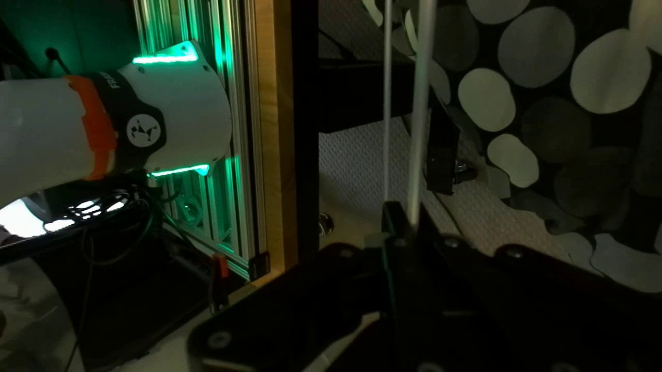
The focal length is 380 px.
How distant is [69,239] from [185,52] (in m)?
0.392

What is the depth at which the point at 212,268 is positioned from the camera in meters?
0.644

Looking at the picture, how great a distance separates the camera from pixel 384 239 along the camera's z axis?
0.134 metres

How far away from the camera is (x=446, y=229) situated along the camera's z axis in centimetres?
127.3

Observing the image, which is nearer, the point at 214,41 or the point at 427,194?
the point at 214,41

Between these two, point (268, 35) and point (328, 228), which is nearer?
point (268, 35)

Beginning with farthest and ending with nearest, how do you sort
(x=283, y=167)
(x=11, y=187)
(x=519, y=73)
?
1. (x=283, y=167)
2. (x=11, y=187)
3. (x=519, y=73)

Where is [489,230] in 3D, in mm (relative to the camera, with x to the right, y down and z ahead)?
(481, 134, 1174)

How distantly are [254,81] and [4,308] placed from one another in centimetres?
89.0

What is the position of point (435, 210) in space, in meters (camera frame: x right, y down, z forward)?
(0.341, 0.076, 1.278)

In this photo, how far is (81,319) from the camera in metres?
0.947

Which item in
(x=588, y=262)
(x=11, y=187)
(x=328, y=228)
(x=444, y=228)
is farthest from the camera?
(x=328, y=228)

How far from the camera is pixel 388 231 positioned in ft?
0.481

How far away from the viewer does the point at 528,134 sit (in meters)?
0.315

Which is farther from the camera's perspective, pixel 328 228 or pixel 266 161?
pixel 328 228

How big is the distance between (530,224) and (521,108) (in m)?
0.895

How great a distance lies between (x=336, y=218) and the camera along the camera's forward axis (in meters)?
1.598

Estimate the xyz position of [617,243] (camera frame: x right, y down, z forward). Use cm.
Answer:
(25.2, 4.9, 33.7)

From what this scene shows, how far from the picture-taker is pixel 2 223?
92.5 cm

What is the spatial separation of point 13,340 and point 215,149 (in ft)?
2.633

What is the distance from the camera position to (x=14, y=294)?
916 millimetres

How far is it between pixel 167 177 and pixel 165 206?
0.246ft

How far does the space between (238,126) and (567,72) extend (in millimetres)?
376
